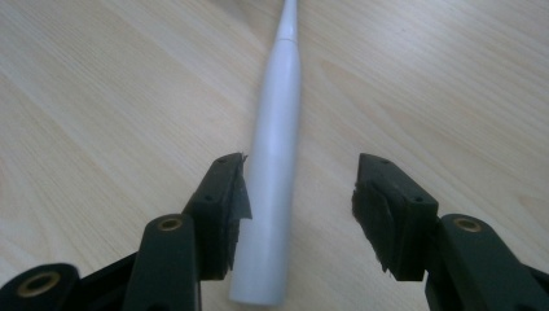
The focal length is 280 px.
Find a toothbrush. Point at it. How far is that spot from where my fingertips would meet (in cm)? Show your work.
Where the fingertips would meet: at (296, 171), depth ≈ 11.2 cm
Toothbrush: at (258, 281), depth ≈ 13.3 cm
Forward = object depth - fingertip depth = 13.3 - 11.2 = 2.1 cm
Right of the fingertips ≈ -1.6 cm
Down from the fingertips ≈ 5.4 cm
Straight-line distance = √(forward² + right² + down²) = √(2.1² + (-1.6)² + 5.4²) = 6.0 cm
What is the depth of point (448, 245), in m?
0.06
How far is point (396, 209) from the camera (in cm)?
7.2
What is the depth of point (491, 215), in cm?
16.1
